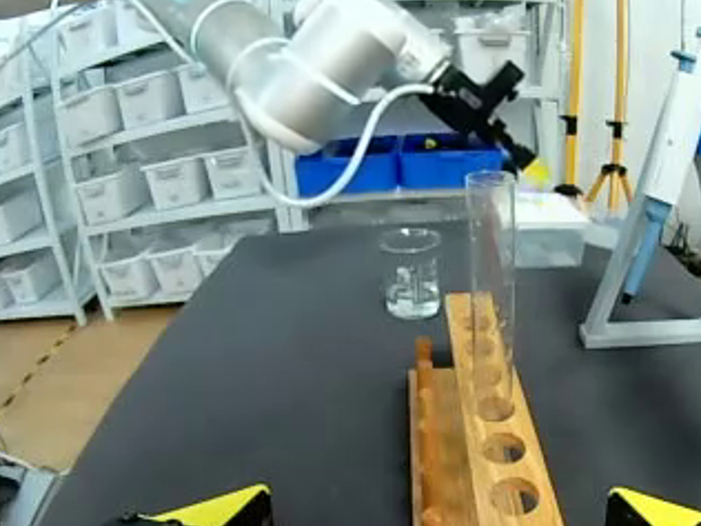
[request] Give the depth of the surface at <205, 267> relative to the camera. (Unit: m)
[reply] 2.17 m
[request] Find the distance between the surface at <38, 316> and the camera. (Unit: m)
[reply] 2.48 m
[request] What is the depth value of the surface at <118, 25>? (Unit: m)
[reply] 1.82 m
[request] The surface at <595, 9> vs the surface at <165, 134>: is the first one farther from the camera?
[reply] no
